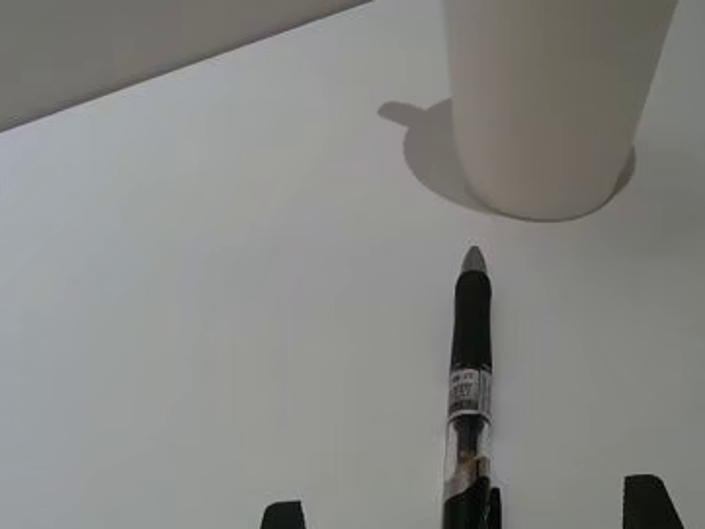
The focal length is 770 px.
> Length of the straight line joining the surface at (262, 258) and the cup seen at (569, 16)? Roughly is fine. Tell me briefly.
The distance separating the surface at (262, 258) and the cup seen at (569, 16) is roughly 0.13 metres.
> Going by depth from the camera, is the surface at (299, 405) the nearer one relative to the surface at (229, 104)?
yep
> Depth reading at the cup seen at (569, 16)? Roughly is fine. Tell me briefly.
From where the picture was taken, the cup seen at (569, 16) is about 0.21 metres away.
